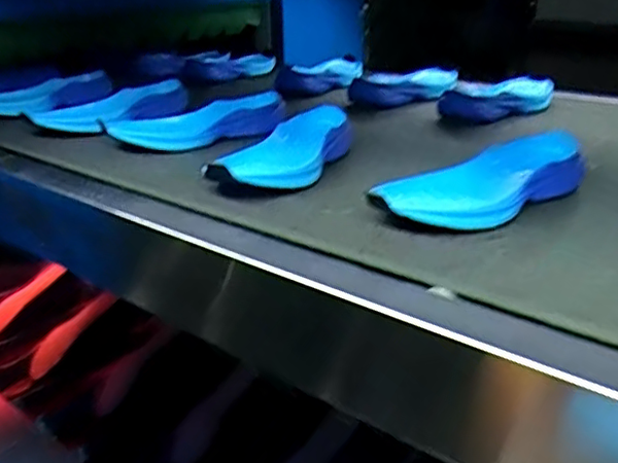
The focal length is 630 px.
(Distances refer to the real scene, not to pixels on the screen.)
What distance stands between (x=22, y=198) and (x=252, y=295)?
66.3 centimetres

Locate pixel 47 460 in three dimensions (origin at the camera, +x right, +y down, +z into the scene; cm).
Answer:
(-35.2, 30.9, 84.8)

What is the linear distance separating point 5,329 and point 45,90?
442 millimetres

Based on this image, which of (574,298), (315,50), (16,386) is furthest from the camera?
(315,50)

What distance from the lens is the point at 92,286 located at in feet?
3.68

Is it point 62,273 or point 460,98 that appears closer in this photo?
point 460,98

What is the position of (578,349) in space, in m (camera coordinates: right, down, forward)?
(0.154, 0.067, 0.360)

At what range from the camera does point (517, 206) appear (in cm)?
54.3

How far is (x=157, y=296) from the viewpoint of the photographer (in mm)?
1135

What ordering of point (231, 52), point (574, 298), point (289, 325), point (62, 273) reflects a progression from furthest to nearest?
point (231, 52) → point (62, 273) → point (289, 325) → point (574, 298)

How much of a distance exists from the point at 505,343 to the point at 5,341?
95.1 centimetres

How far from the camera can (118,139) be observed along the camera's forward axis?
0.74 meters

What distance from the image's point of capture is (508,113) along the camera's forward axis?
0.89m

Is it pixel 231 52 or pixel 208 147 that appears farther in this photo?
pixel 231 52

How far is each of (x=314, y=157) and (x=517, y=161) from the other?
202 mm

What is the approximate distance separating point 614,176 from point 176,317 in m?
0.80

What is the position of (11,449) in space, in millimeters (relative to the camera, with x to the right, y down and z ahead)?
(-407, 298, 860)

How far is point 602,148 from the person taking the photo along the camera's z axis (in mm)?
735

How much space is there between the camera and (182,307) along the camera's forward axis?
3.839ft

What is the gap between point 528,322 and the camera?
394mm

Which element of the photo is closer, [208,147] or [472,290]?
[472,290]

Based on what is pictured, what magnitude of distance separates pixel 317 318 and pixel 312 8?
0.95 metres

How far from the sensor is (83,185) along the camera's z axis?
637 mm
